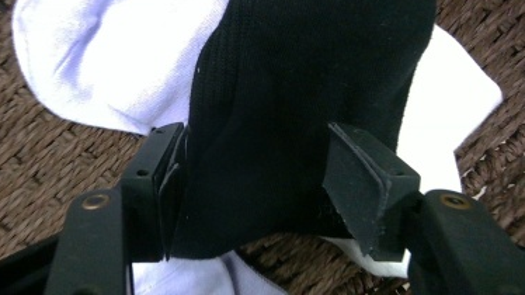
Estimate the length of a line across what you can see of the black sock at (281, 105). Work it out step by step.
Real size ~ 7.1 cm
Opposite edges: (193, 94), (400, 120)
Size in the image = sqrt((400 - 193)**2 + (120 - 94)**2) = 209 px
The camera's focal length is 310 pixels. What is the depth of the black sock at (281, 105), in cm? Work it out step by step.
Depth = focal length * real size / size in the image = 310 * 7.1 / 209 = 10.5 cm
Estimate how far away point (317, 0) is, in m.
0.093
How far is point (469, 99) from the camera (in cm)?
12.7
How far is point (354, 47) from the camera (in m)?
0.100
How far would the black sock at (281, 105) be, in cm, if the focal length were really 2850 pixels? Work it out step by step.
Depth = focal length * real size / size in the image = 2850 * 7.1 / 209 = 96.8 cm
